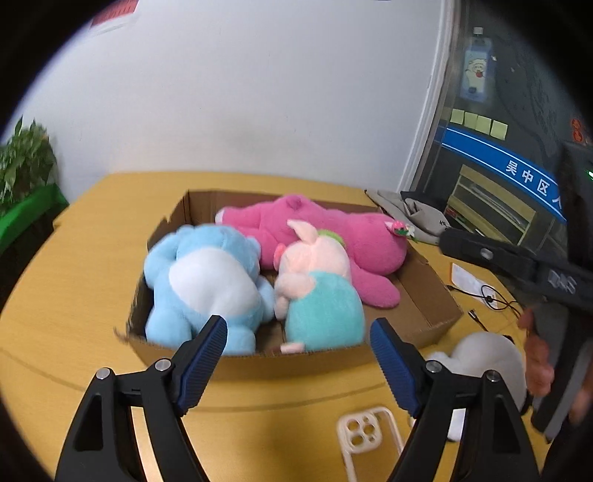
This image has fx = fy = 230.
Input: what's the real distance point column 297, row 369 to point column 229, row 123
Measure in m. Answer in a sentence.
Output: The Euclidean distance from point column 297, row 369 to point column 229, row 123 measures 0.763 meters.
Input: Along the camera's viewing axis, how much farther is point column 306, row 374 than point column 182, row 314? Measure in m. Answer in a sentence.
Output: The depth gap between point column 182, row 314 and the farther point column 306, row 374 is 0.051 meters.
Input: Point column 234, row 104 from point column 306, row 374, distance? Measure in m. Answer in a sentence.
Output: Point column 234, row 104 and point column 306, row 374 sit about 0.786 meters from each other.
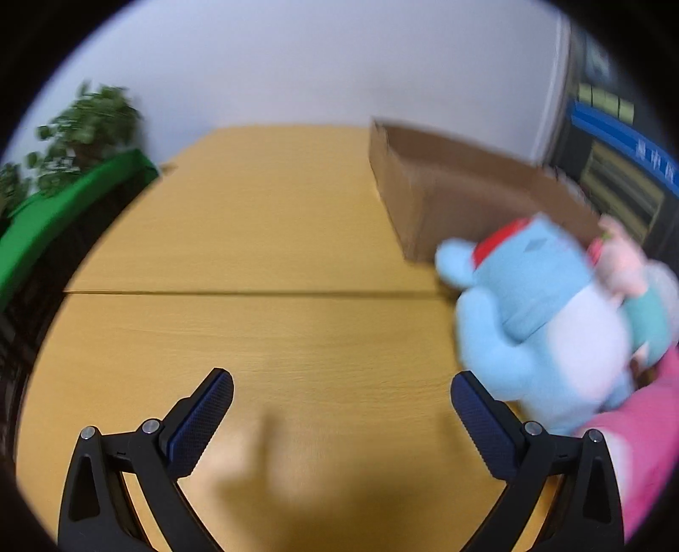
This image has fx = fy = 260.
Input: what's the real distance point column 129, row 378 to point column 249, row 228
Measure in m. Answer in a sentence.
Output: The Euclidean distance from point column 129, row 378 to point column 249, row 228 measures 0.208 meters.
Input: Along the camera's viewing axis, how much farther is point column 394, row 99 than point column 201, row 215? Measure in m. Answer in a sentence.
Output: The depth gap between point column 201, row 215 and the farther point column 394, row 99 is 0.371 meters.
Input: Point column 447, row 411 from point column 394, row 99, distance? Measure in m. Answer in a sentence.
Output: Point column 447, row 411 and point column 394, row 99 sit about 0.887 meters from each other.
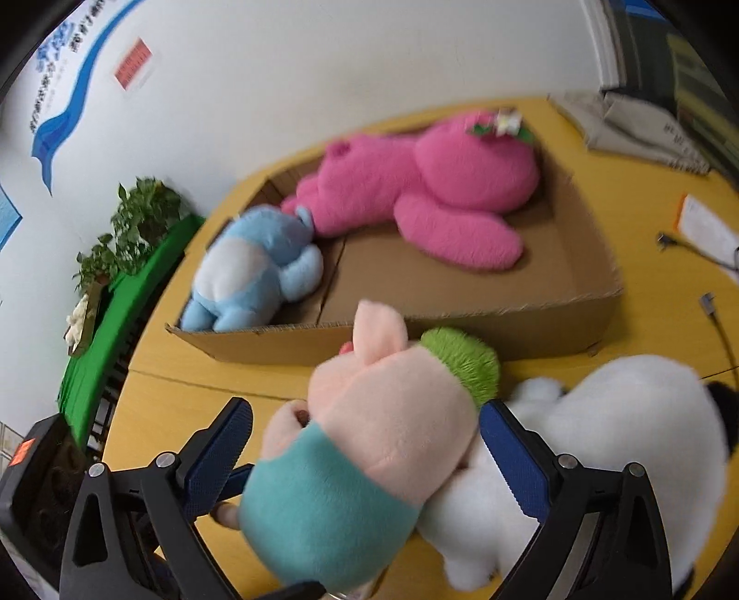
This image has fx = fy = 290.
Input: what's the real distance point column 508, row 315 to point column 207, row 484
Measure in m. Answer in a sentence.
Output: The Euclidean distance from point column 508, row 315 to point column 207, row 484 measures 0.160 meters.
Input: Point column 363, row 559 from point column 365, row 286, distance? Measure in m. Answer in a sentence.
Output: Point column 363, row 559 and point column 365, row 286 sit about 0.253 meters from each other.
